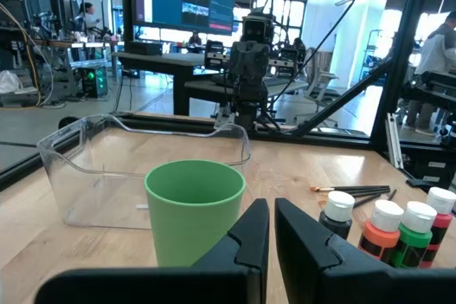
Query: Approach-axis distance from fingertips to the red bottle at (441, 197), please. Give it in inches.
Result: 7.1 in
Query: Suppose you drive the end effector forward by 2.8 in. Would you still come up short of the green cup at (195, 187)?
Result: Yes
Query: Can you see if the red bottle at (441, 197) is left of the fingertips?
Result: No
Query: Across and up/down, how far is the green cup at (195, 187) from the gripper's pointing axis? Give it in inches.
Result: Left by 2.3 in, down by 2.6 in
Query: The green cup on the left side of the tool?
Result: Yes
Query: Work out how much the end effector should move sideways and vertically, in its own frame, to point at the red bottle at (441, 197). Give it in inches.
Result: Right by 8.3 in, down by 3.6 in
